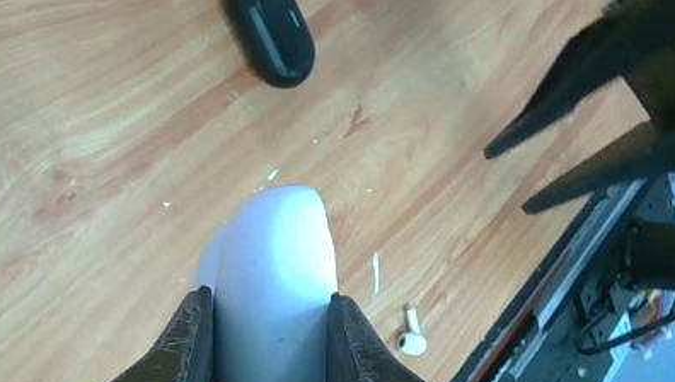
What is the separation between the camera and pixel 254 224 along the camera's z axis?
0.452 ft

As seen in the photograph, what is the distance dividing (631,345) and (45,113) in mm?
604

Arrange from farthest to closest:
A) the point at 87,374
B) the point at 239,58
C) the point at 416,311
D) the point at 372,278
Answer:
the point at 416,311 > the point at 372,278 > the point at 239,58 > the point at 87,374

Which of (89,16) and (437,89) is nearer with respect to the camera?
(89,16)

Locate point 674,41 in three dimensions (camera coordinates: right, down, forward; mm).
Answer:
(132, -59, 303)

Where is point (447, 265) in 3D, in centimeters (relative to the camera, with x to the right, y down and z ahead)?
(7.6, 5.3, 52.8)

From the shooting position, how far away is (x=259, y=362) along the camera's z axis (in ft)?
0.42

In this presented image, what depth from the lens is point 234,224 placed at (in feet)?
0.46

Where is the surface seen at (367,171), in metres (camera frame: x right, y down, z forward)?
(0.018, -0.012, 0.471)

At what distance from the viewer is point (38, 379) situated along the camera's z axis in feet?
1.05

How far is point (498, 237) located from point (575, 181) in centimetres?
22.4

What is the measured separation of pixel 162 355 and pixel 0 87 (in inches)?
9.70

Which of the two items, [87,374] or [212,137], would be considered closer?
[87,374]

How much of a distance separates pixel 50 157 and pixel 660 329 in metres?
0.63

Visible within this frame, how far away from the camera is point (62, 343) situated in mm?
329

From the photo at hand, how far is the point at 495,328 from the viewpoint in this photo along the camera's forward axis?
57.5 cm

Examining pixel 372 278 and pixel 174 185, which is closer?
pixel 174 185

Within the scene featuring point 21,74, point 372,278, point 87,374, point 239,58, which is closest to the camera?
point 21,74

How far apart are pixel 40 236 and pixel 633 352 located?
0.60m

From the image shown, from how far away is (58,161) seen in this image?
329 mm

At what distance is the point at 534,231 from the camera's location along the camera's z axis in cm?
60.7

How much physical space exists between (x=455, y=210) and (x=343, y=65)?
0.474ft

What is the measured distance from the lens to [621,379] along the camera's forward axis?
0.71m
